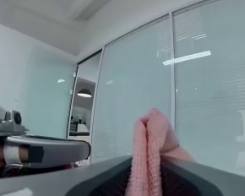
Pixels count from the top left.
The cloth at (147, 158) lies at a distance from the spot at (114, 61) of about 1.68 m.
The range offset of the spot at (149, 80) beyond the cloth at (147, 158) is 1.06 m.
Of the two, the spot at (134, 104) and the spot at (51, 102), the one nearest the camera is the spot at (134, 104).
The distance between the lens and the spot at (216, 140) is 0.64 m.
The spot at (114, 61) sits 1.69 m from the camera.
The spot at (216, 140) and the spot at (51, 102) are 2.61 m apart.
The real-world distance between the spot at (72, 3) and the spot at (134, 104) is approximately 2.84 m.
